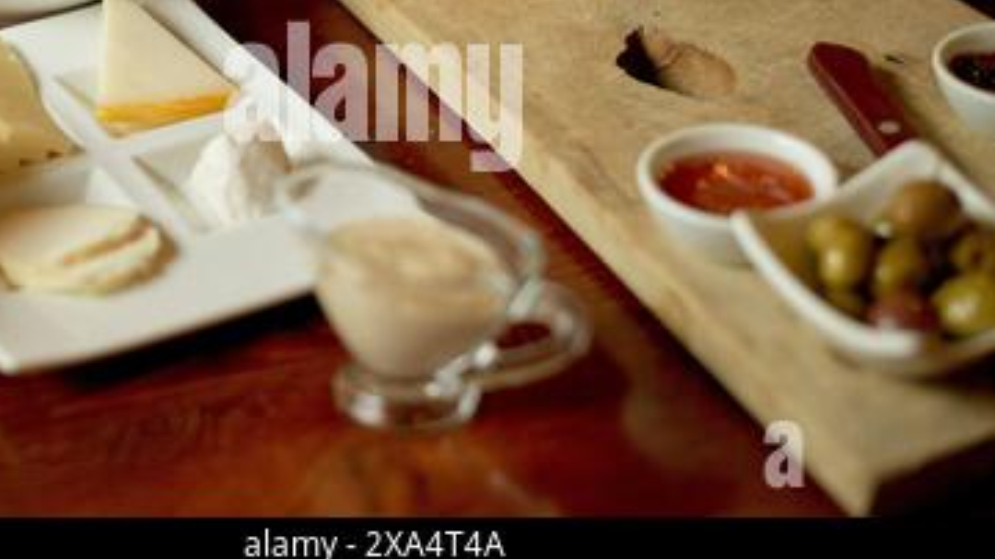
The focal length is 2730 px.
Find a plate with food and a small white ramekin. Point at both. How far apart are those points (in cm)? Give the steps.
Plate with food: pixel (89, 175), depth: about 117.2 cm
Small white ramekin: pixel (722, 142), depth: about 114.0 cm
Gap across the image: about 26.8 cm
Depth gap = 117.2 - 114.0 = 3.2 cm
Total distance = sqrt(gap across the image^2 + depth gap^2) = sqrt(26.8^2 + 3.2^2) = 27.0 cm
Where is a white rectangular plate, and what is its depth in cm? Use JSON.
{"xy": [122, 181], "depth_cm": 116.6}
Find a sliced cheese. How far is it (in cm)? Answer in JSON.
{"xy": [76, 247], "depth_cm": 110.3}
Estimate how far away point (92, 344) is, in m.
1.058
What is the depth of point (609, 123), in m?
1.197
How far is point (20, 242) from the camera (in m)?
1.115
